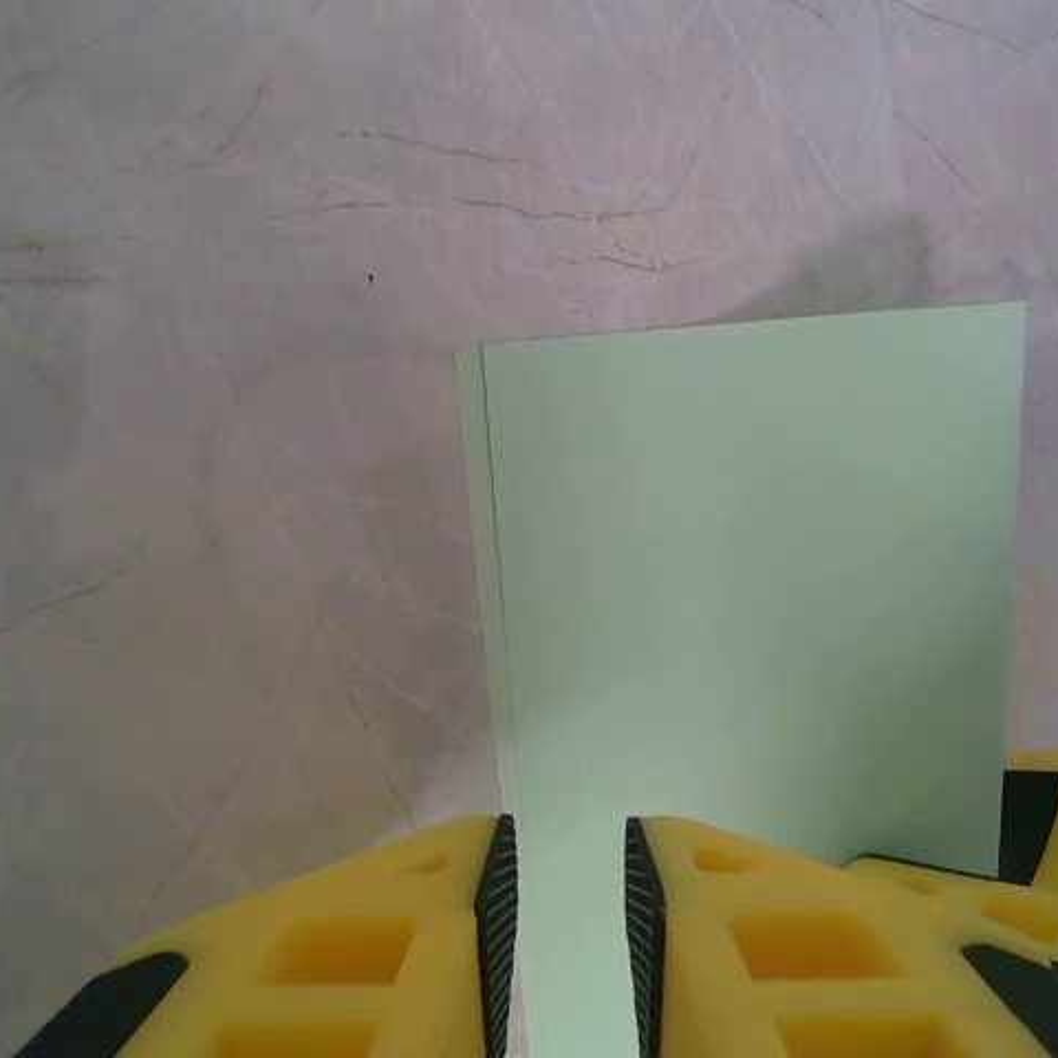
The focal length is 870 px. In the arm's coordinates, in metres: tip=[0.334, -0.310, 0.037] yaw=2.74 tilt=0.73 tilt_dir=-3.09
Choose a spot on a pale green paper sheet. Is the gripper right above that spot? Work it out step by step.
Pale green paper sheet: at (743, 527)
Where the gripper would land: (483, 804)
Offset right in the picture ≈ 0.040 m
Offset up in the picture ≈ 0.031 m
Picture right, in the arm's axes = (cos(yaw), sin(yaw)) = (cos(2.74), sin(2.74)) = (-0.920, 0.391)
Picture up, in the arm's axes = (-sin(yaw), cos(yaw)) = (-0.391, -0.920)
Move = offset right × picture right + offset up × picture up = 0.040 × (-0.920, 0.391) + 0.031 × (-0.391, -0.920) = (-0.049, -0.013) m
Goal = tip + move = (0.334, -0.310) + (-0.049, -0.013) = (0.285, -0.323) m
Distance to move = √((-0.049)² + (-0.013)²) = 0.051 m
Lined up (within 0.02 m)? 0.051 ≥ 0.02, so no
